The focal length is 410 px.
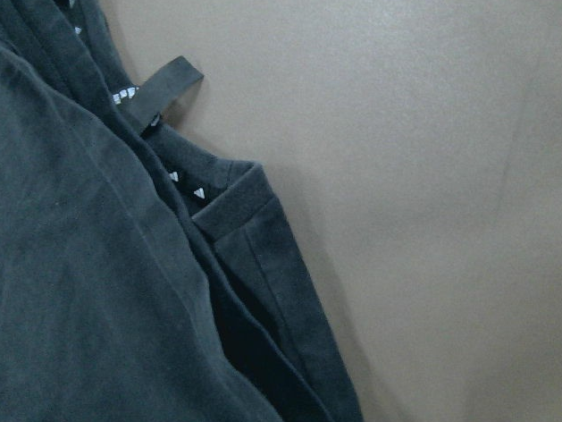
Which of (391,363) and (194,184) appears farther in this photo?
(194,184)

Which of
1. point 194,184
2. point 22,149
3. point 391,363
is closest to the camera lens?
point 391,363

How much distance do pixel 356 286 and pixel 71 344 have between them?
0.137m

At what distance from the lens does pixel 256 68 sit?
199 mm

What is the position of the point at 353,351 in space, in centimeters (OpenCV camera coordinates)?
(2.8, 5.5, 16.2)

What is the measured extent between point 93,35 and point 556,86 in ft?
0.753

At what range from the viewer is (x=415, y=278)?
15.8 centimetres

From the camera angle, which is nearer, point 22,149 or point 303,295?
point 303,295

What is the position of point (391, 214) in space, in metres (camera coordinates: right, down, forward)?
(0.044, 0.001, 0.165)

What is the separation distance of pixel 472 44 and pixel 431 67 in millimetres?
17

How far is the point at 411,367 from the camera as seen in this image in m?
0.154

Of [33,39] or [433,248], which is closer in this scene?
[433,248]

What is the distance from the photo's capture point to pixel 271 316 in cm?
16.2

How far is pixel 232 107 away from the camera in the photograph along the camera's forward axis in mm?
200

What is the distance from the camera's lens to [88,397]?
18.7 cm

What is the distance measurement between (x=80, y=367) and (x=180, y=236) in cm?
7.9

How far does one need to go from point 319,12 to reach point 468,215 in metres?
0.114

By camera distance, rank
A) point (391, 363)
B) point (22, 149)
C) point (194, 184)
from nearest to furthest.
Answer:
point (391, 363), point (194, 184), point (22, 149)

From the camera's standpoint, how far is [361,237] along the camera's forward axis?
0.168 m

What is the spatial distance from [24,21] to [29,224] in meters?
0.124

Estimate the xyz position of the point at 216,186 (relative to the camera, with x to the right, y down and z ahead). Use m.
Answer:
(-0.029, -0.011, 0.187)

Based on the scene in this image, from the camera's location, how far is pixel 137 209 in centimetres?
19.3

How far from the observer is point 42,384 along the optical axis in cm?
20.0
